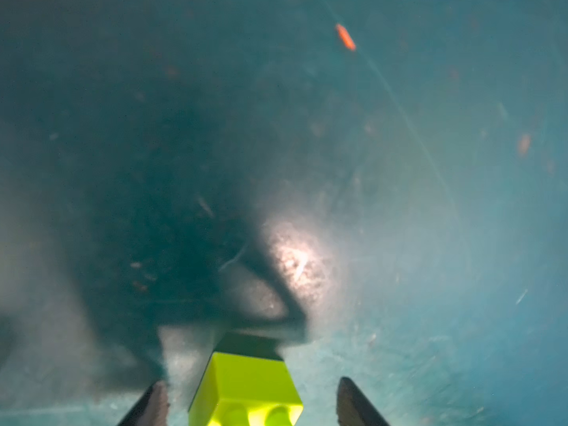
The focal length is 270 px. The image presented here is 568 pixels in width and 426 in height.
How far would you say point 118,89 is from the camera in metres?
0.058

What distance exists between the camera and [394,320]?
4.63 inches

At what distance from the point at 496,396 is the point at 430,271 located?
0.124 metres

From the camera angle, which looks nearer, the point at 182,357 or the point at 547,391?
the point at 182,357

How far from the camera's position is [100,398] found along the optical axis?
0.082 meters

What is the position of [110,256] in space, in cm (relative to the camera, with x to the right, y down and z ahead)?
(-4.9, 1.1, 6.9)

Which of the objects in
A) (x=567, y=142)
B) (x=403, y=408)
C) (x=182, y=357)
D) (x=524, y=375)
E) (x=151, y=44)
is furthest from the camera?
(x=524, y=375)

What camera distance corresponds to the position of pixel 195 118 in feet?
0.215

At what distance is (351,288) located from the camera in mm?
103

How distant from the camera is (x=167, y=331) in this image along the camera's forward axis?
0.270ft

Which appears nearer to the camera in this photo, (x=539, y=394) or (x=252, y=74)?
(x=252, y=74)

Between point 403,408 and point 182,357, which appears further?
point 403,408

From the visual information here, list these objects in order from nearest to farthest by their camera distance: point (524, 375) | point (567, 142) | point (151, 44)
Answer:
point (151, 44) < point (567, 142) < point (524, 375)

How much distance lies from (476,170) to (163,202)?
0.106 meters

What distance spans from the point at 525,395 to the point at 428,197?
17.6 cm

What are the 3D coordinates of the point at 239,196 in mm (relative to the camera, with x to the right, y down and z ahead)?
(-13, -4, 76)

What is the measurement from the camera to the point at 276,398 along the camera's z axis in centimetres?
8.5

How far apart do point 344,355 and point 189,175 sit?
0.096 meters

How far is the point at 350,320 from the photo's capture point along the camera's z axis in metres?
0.109

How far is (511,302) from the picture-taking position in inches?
5.53

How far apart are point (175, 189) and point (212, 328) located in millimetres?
47

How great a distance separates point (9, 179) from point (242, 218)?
0.189 ft

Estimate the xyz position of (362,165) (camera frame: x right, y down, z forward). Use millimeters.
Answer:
(24, -14, 87)
